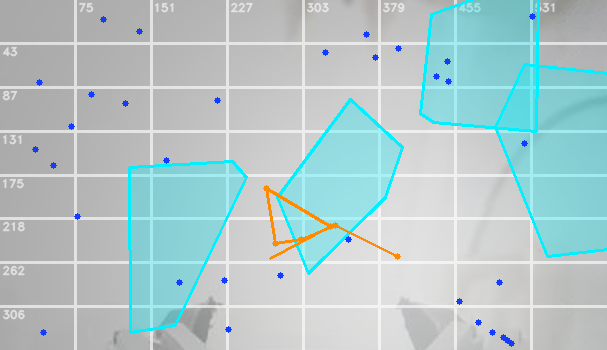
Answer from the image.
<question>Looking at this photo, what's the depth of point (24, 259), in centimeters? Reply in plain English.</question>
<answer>The camera is separated from point (24, 259) by 57.7 centimetres.</answer>
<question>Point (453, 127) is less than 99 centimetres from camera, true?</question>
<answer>Yes.</answer>
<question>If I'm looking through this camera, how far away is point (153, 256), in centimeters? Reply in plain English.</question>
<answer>The depth at point (153, 256) is 60.5 centimetres.</answer>
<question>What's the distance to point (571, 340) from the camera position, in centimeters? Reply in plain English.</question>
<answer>Measured from the camera, point (571, 340) is 27.3 centimetres away.</answer>
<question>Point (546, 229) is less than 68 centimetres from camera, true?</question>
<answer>Yes.</answer>
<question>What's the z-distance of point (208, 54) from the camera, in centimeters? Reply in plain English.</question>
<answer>Point (208, 54) is at a depth of 63.8 centimetres.</answer>
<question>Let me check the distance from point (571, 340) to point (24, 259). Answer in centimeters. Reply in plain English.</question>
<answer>Between point (571, 340) and point (24, 259), the distance is 57.5 centimetres.</answer>
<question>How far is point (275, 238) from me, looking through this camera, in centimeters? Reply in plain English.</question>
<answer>Measured from the camera, point (275, 238) is 63.5 centimetres away.</answer>
